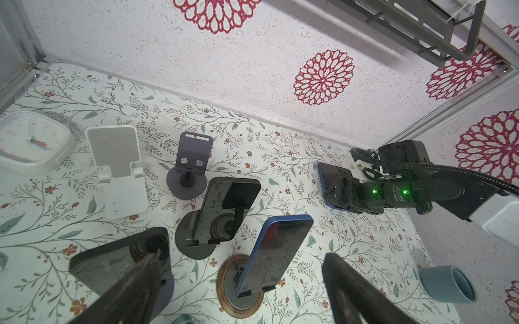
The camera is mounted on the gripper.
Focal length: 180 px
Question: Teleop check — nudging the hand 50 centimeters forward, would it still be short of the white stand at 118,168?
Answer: no

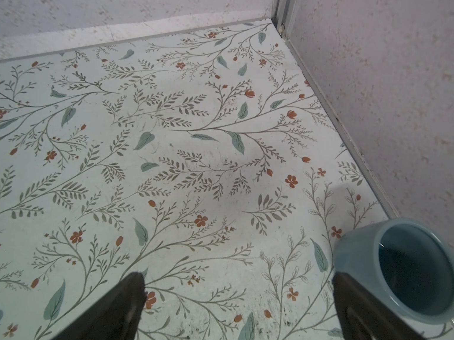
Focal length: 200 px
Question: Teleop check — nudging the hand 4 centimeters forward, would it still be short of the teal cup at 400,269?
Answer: yes

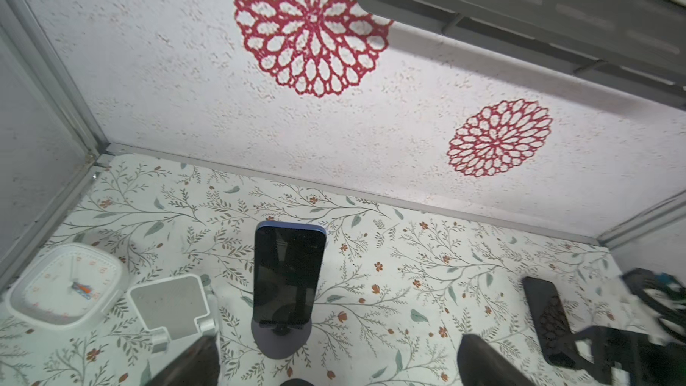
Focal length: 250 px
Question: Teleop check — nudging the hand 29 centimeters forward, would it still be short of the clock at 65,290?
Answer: no

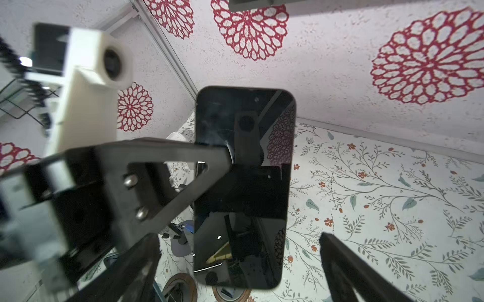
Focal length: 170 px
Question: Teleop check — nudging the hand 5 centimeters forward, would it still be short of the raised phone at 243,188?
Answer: no

